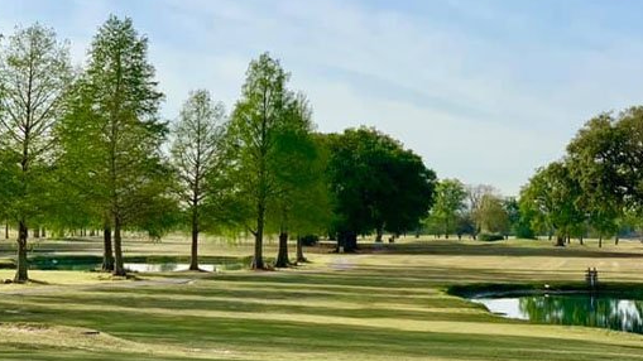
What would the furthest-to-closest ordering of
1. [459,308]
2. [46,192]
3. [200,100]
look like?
[200,100] > [46,192] > [459,308]

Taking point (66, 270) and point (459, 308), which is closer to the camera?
point (459, 308)

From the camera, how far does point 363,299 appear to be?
154 ft

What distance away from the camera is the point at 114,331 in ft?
93.2

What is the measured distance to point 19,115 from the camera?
55319mm

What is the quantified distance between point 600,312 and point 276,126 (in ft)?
105

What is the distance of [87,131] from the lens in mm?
59354

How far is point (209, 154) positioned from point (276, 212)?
8.88 meters

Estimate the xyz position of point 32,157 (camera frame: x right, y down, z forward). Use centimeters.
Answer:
(-1712, -138, 5506)

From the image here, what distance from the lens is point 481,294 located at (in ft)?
199

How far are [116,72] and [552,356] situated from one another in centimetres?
4478

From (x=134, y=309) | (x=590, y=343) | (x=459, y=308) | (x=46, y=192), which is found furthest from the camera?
(x=46, y=192)

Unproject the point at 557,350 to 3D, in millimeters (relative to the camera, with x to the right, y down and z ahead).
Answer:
(6948, 4998, 27195)

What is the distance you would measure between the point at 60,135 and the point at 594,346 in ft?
120

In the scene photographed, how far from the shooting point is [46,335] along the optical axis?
84.1 ft

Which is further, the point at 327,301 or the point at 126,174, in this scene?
the point at 126,174

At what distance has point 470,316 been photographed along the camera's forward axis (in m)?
39.7

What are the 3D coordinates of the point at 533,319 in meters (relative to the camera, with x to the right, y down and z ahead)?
(10.58, 6.96, 46.13)

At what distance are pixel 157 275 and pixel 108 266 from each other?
589 cm

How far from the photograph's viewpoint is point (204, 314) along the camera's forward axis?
117ft

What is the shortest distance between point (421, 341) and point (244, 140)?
49.1 metres

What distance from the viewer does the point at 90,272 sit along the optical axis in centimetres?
6734

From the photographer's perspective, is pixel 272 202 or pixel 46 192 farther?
pixel 272 202
